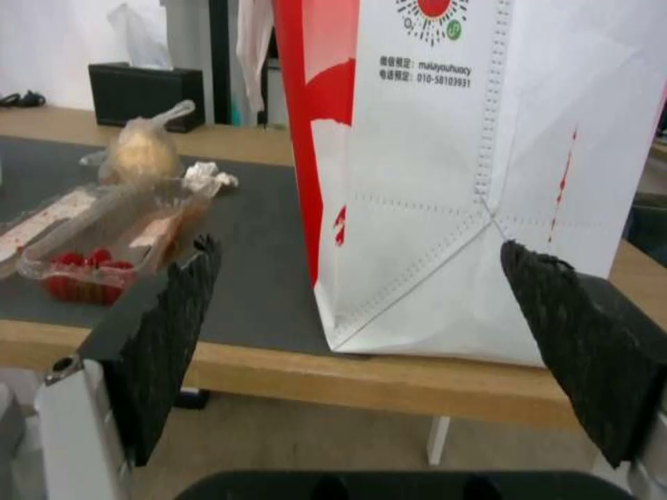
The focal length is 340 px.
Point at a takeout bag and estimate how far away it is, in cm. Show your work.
Position in the image: (472, 180)
Edges: (297, 183), (638, 183)
Size in pixels = 638 - 297 = 341 px
Actual size ~ 23.8 cm
Distance from the camera = focal length * actual size / size in pixels = 340 * 23.8 / 341 = 23.7 cm
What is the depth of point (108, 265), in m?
0.28
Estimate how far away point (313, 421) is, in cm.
120.2
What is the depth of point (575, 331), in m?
0.09
